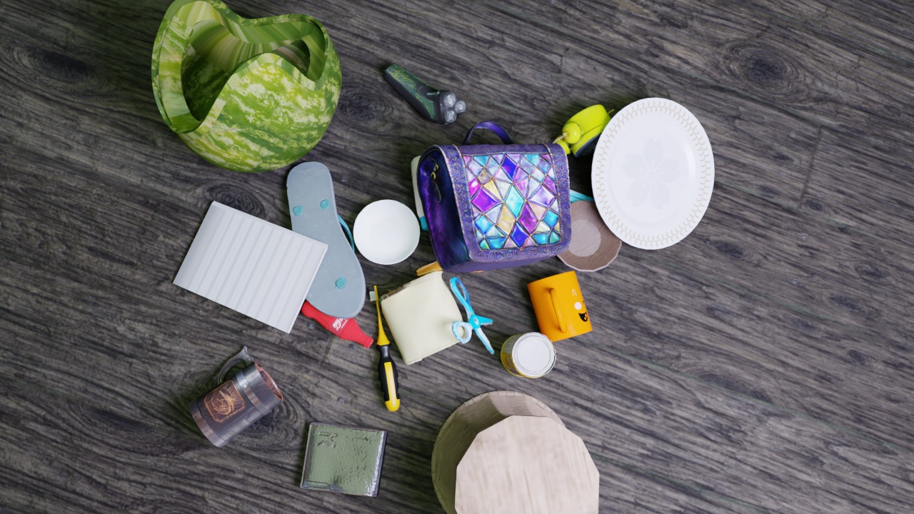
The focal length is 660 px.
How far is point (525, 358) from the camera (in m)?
0.961
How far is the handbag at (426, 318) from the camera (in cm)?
100.6
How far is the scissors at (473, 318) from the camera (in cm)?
99.4
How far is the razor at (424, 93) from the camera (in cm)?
106.3
